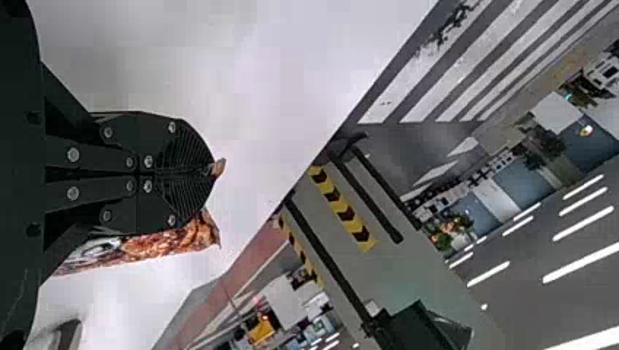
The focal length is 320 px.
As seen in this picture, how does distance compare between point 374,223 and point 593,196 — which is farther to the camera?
point 593,196

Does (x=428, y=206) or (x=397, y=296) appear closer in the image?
(x=397, y=296)

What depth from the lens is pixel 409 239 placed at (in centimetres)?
272.4

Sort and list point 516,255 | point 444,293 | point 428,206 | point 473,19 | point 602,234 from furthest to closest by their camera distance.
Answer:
point 428,206 > point 516,255 > point 602,234 > point 444,293 > point 473,19

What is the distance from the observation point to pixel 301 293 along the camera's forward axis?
22.465 feet

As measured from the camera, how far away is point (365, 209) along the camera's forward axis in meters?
2.619

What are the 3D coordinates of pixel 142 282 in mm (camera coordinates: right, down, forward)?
(-273, 178, 512)

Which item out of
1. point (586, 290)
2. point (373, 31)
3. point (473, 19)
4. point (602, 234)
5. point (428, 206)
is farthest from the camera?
point (428, 206)

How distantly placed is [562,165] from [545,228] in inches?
212.93

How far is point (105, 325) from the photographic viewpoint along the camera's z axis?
1.907 feet

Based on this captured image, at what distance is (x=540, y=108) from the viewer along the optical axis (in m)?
6.969

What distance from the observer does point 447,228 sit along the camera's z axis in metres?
10.062

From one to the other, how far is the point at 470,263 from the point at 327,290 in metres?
9.462

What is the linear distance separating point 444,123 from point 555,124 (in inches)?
189.77

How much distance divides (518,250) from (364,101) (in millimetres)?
8080

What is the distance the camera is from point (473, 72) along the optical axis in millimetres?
3060

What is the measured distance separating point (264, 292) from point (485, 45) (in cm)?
590.3

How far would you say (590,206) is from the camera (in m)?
7.560

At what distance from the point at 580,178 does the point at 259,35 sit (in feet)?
51.012

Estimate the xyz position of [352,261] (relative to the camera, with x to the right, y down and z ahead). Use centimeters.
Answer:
(33.7, 69.5, 248.7)

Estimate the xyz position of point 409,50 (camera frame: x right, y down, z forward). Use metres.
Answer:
(0.637, -0.789, 2.014)

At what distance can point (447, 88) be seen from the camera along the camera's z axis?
3005 millimetres

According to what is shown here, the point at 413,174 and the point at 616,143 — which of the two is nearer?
the point at 413,174
